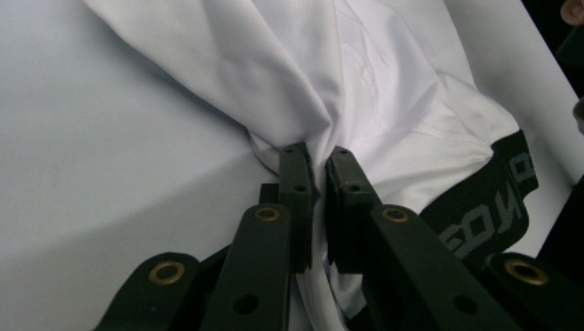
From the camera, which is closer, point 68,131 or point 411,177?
point 68,131

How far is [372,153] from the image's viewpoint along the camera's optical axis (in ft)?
0.413

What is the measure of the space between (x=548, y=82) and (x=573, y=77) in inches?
2.94

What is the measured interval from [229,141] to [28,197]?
55 mm

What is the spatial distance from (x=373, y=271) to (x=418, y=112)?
4.25 inches

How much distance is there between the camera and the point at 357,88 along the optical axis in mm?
135

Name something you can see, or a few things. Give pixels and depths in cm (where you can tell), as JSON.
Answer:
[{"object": "waistband", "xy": [492, 200]}, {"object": "white garment", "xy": [331, 76], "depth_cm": 11.3}]

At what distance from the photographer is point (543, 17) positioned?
0.362 metres

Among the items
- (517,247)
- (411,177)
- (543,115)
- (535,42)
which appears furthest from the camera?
(535,42)

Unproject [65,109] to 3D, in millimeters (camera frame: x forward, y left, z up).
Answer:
(86, 66, 16)

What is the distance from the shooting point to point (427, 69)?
0.556 feet

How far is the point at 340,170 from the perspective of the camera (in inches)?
3.54

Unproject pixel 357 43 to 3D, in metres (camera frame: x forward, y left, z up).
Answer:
(0.150, -0.033, 0.062)

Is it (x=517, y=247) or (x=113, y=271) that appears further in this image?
(x=517, y=247)

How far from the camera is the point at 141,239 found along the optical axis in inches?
3.44

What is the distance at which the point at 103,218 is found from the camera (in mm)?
84

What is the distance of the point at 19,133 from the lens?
79 millimetres
